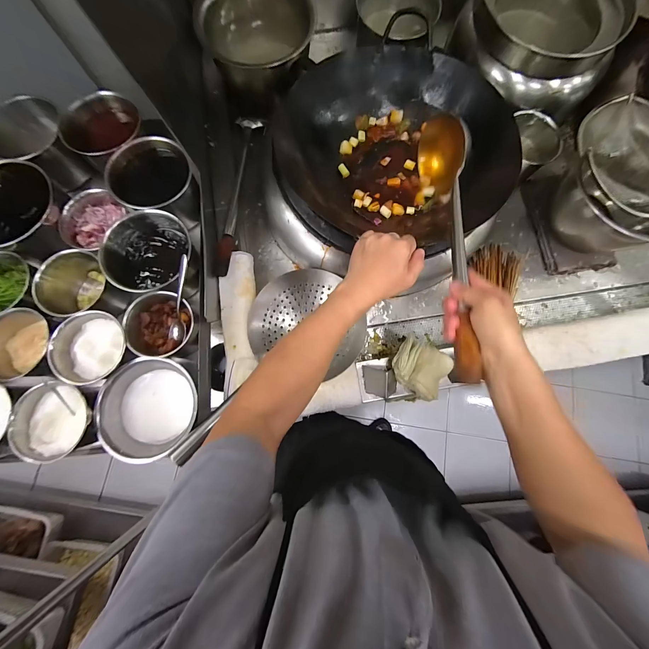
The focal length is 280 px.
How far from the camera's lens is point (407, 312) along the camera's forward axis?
0.645 meters

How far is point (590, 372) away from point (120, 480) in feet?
7.481

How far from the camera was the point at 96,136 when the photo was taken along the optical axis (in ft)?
1.784

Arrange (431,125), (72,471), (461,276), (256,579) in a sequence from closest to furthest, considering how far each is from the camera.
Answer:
1. (256,579)
2. (461,276)
3. (431,125)
4. (72,471)

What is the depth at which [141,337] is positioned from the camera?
20.61 inches

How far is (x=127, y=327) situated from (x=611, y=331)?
96.2cm

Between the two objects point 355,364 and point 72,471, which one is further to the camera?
point 72,471

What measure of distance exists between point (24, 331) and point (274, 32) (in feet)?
2.759

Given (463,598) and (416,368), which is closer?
(463,598)

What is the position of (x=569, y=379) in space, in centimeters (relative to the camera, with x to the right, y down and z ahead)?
(114.9, 25.9, 131.2)

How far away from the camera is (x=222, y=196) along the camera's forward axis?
0.632 meters

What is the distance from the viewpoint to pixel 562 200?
24.05 inches

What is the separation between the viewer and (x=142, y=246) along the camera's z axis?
544 mm

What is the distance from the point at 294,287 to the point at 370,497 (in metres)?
0.427

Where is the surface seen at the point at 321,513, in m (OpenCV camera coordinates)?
(-0.003, 0.165, 0.245)

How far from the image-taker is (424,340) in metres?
0.636

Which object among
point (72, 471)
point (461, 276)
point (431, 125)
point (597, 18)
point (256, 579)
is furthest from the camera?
point (72, 471)

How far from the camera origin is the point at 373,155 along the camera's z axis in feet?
2.046

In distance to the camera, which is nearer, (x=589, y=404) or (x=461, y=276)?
(x=461, y=276)

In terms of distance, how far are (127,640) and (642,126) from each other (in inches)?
40.25

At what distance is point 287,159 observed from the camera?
20.03 inches

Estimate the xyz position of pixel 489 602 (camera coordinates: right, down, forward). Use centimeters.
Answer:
(11.3, 19.0, 19.2)

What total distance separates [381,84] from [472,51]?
10.37 inches
